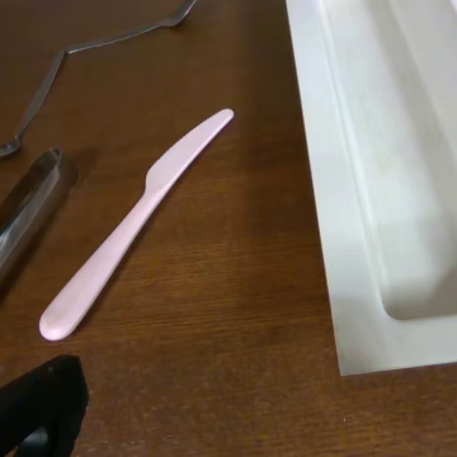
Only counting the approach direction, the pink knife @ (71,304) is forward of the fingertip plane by 4.2 in.
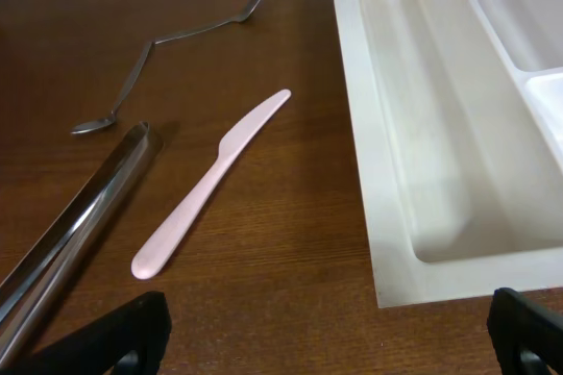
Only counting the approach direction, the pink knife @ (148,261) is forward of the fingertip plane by 4.0 in.
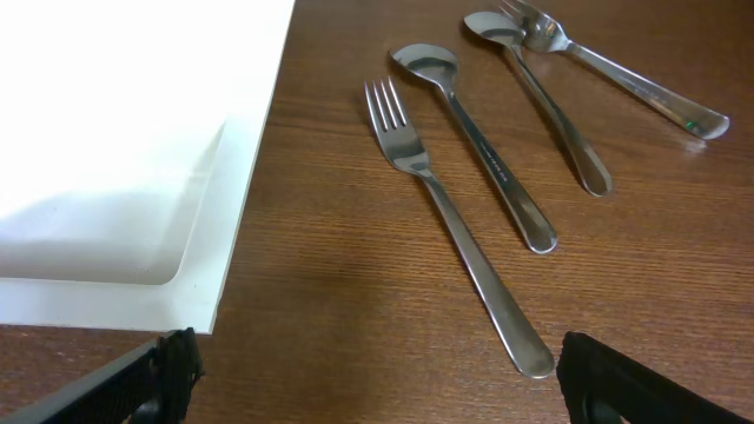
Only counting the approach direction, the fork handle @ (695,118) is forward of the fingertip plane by 7.8 in.
